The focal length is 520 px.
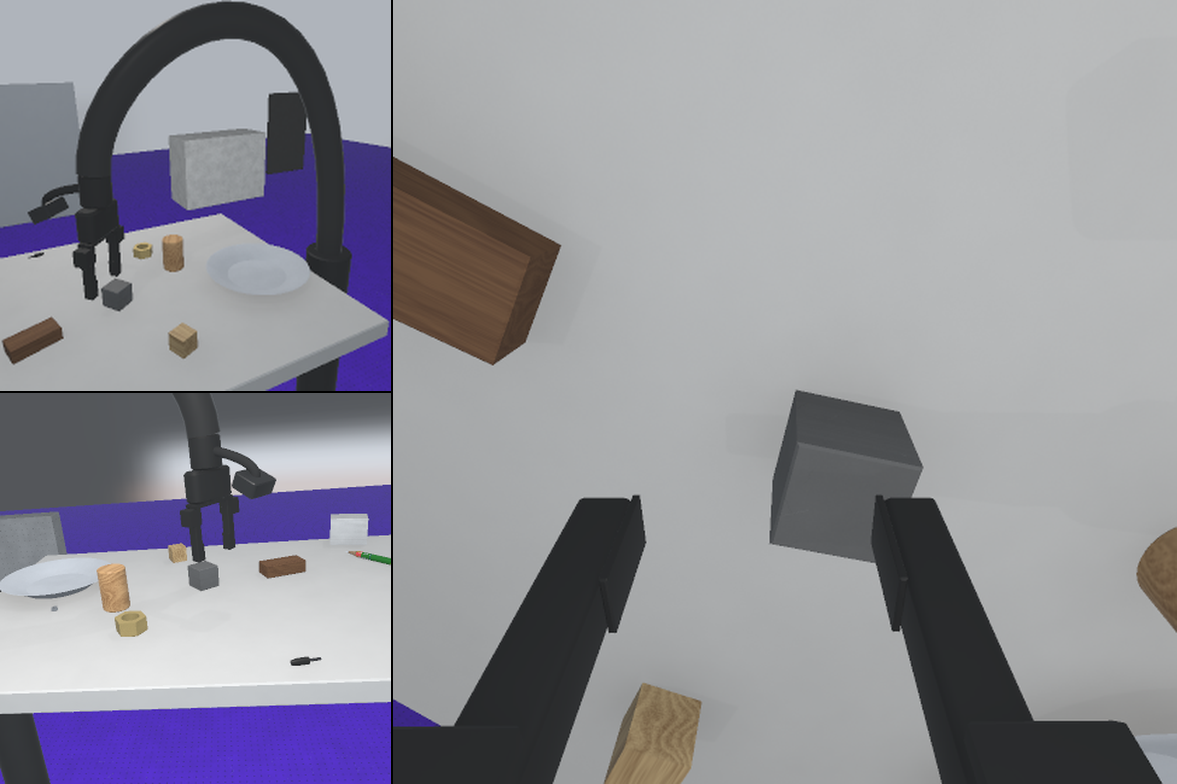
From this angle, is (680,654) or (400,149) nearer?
(400,149)

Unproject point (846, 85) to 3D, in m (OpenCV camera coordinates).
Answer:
(0.016, -0.082, 0.138)

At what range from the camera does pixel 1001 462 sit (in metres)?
0.19

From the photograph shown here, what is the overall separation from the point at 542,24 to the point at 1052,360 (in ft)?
0.58

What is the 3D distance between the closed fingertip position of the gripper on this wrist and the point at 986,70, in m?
0.13

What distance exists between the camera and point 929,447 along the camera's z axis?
0.18 metres

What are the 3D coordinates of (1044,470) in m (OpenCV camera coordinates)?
(0.094, 0.028, 0.188)

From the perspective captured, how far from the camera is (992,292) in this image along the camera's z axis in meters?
0.16

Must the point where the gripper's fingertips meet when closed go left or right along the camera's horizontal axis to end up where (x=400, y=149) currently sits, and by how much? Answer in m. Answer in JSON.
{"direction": "left", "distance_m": 0.101}

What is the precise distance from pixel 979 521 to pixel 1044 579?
0.04 m

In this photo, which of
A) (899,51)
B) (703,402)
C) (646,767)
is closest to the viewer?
(899,51)

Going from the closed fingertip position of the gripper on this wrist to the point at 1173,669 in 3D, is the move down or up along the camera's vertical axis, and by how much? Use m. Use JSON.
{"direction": "down", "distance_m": 0.091}

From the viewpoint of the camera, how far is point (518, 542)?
8.03 inches

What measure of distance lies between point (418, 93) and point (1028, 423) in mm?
209

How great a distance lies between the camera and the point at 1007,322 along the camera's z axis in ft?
0.54

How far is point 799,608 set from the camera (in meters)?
0.22

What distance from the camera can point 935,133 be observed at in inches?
5.62

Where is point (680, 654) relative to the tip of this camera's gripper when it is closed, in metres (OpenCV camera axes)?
(-0.039, 0.083, 0.094)

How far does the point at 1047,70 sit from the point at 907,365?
0.09 metres

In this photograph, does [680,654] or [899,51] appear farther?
[680,654]

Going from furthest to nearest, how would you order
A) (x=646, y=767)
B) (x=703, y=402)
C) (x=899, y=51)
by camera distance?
1. (x=646, y=767)
2. (x=703, y=402)
3. (x=899, y=51)

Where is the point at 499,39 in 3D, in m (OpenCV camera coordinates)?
(-0.074, -0.092, 0.135)

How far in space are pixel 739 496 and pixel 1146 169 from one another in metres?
0.16

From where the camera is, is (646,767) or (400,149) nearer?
(400,149)

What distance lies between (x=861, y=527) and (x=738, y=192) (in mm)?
104

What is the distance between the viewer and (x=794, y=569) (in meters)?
0.21

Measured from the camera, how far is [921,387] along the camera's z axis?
0.17m
